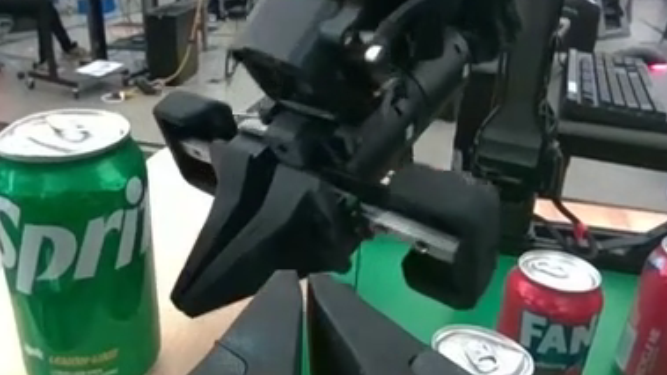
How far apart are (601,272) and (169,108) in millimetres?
555

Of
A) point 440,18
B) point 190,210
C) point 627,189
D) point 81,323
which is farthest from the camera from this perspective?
point 627,189

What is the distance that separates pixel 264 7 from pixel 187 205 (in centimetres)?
23.5

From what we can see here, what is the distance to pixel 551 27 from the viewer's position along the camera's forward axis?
0.578 metres

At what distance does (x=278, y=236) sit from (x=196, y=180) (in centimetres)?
10.6

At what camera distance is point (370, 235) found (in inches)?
10.43

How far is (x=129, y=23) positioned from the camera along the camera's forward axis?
193.73 inches

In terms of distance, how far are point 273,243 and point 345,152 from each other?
0.053 metres

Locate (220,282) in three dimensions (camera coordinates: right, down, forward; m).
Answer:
(-0.048, 0.040, 0.238)

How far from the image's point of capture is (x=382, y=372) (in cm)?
6.8

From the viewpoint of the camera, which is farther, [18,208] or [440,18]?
[440,18]

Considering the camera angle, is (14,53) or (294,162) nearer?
(294,162)

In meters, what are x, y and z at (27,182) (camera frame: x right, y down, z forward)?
(-0.120, -0.002, 0.209)

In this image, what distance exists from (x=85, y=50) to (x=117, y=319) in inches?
186.47

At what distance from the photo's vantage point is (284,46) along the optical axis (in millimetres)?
229

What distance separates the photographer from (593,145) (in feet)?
3.094

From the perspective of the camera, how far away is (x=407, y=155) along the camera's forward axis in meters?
0.307

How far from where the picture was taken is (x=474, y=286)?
0.238 metres

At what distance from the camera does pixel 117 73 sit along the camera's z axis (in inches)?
156.69

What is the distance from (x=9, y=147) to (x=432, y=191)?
0.550ft

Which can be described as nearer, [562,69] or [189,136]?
[189,136]

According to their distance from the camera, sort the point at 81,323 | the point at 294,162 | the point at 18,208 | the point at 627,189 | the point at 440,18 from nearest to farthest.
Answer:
1. the point at 18,208
2. the point at 81,323
3. the point at 294,162
4. the point at 440,18
5. the point at 627,189

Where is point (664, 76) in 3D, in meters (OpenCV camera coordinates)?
(0.652, -0.220, 1.239)
